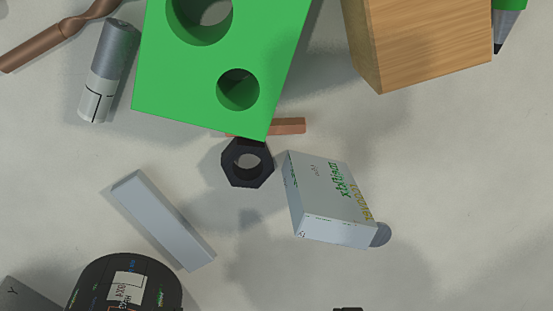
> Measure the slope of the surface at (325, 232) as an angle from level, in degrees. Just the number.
0
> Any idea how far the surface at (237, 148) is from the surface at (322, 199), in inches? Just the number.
2.1
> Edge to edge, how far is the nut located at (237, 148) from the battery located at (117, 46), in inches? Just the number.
2.5
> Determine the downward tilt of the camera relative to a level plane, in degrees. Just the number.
62
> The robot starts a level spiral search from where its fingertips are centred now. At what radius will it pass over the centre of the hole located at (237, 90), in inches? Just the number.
2.0
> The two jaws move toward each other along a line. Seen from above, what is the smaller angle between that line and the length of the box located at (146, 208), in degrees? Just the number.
56
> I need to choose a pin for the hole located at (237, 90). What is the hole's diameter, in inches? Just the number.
0.7
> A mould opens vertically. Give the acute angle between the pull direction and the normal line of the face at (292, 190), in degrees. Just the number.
90
